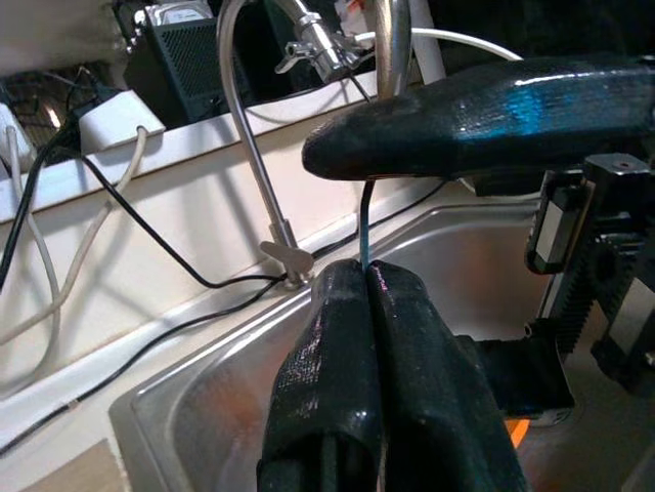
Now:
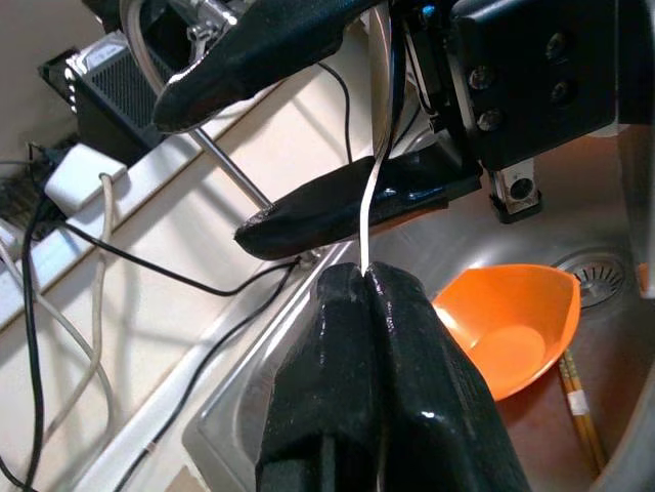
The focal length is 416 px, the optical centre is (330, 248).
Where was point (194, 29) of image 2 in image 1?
[295, 45]
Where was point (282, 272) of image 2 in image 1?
[265, 283]
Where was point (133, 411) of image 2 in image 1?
[68, 362]
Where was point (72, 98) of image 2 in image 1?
[132, 40]
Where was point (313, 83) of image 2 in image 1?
hidden
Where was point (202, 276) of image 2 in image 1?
[190, 257]
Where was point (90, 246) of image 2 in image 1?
[99, 188]
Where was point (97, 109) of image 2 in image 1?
[155, 62]
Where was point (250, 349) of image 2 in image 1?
[211, 344]
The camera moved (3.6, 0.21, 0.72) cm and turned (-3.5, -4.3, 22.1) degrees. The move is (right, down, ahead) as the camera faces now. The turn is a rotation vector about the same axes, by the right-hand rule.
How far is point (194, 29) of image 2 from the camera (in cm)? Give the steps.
In image 1: (295, 45)
Lens distortion: small
Without the rotation = (295, 45) rotated by (3.5, 4.3, -22.1) degrees = (245, 39)
Parallax in x = 245 - 194 = 51 px
Pixels from centre = 245 - 330 = -85 px
Depth = (focal length * move right - pixels from centre * move ahead) / parallax = (416 * 3.6 - (-85) * 0.72) / 51 = (1497.6 - (-61.2)) / 51 = 1558.8 / 51 = 30.6 cm
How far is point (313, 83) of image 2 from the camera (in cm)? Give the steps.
In image 1: hidden, so can't triangulate
Depth by eye ~ 66.5 cm
